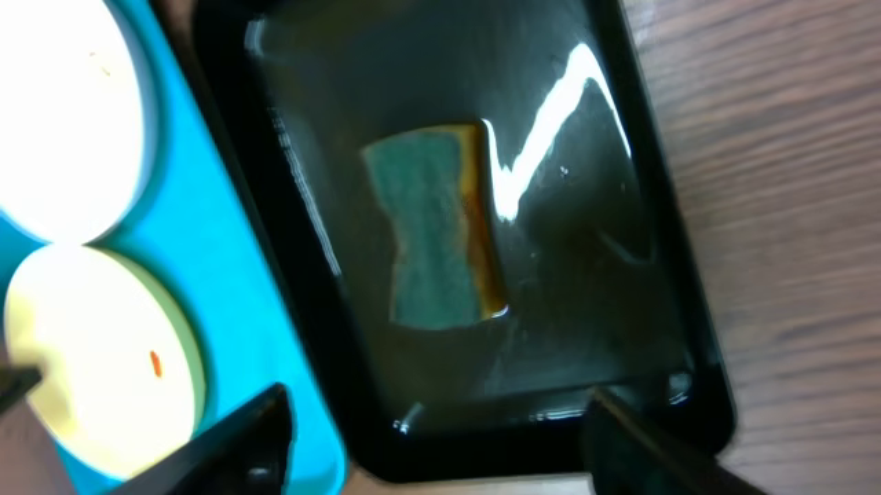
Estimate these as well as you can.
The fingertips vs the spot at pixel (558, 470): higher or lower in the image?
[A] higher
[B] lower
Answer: [A]
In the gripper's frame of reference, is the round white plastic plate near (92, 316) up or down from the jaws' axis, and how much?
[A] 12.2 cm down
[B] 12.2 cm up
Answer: [A]
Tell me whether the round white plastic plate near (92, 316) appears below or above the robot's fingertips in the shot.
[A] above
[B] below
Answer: [A]
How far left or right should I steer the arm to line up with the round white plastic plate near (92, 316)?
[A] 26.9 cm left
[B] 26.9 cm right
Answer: [A]
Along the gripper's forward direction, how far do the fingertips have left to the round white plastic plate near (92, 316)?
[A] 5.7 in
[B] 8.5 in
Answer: [B]
